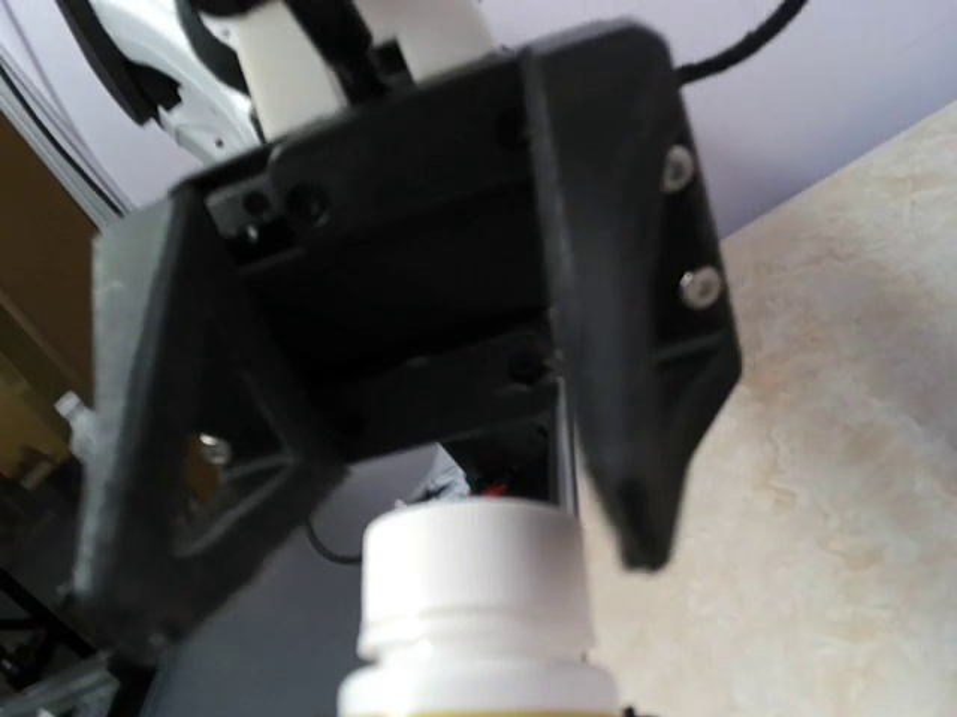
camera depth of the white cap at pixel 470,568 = 80 millimeters.
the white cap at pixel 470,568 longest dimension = 26 millimeters.
